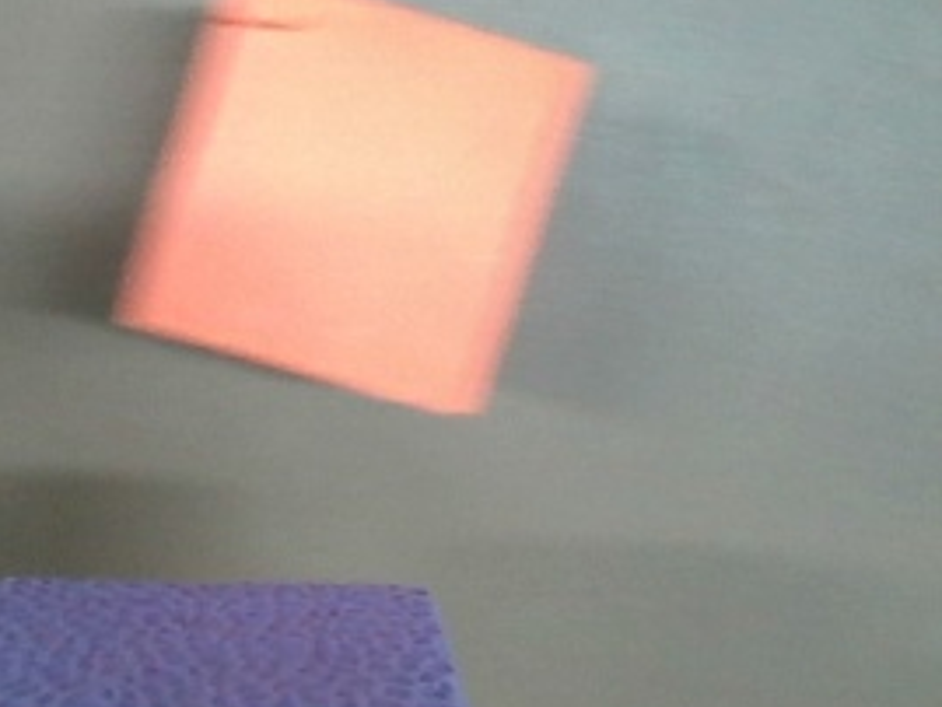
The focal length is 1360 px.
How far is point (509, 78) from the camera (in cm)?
22.0
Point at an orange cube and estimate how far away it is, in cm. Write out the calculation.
Location: (369, 148)
Endpoints: (295, 372), (411, 12)
Size in the image = sqrt((411 - 295)^2 + (372 - 12)^2) = 378 px
Actual size: about 6.2 cm
Depth = focal length * actual size / size in the image = 1360 * 6.2 / 378 = 22.3 cm
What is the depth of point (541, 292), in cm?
28.4
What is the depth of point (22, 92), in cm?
27.6
